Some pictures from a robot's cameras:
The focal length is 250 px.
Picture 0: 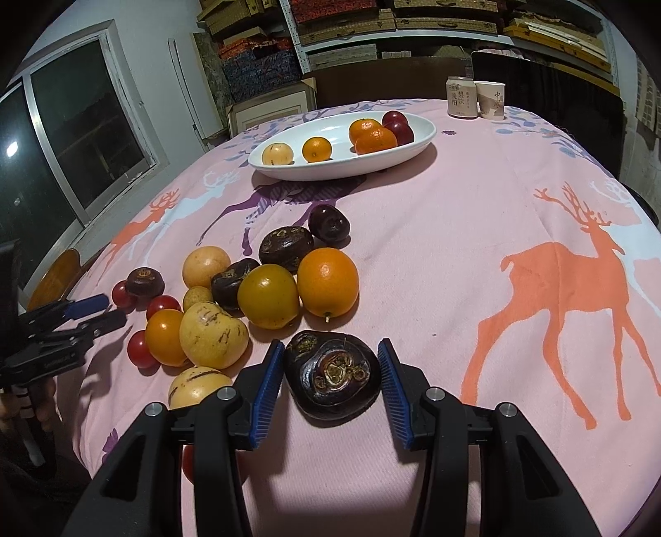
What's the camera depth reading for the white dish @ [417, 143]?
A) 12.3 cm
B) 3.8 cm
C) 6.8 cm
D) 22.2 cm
D
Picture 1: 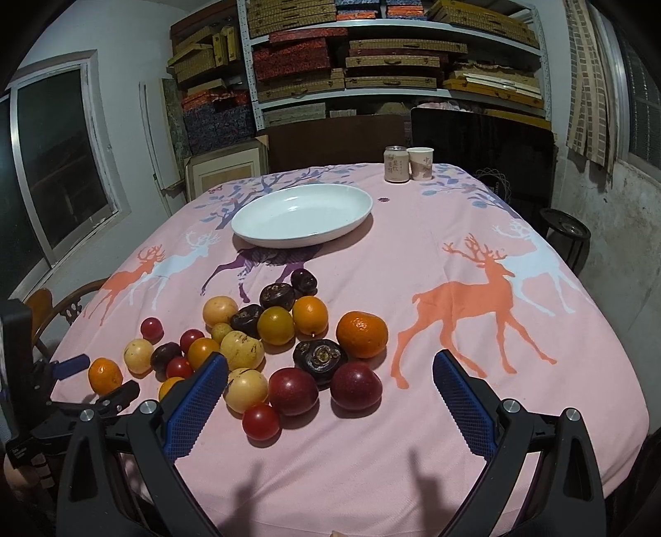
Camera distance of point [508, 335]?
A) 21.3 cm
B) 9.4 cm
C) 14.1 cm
A
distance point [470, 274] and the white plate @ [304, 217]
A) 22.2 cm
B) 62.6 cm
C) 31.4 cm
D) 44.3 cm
C
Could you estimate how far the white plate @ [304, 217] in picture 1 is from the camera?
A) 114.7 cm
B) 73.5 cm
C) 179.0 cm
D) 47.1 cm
D
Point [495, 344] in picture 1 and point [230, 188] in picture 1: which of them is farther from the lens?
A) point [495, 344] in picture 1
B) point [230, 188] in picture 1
B
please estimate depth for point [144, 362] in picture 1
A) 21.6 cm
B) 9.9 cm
A
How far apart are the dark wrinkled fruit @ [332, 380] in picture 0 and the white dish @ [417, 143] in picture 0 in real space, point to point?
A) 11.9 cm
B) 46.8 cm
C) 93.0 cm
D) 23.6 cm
D
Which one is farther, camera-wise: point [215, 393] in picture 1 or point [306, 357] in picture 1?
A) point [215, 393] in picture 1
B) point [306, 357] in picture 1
B
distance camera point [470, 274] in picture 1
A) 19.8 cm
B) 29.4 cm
B
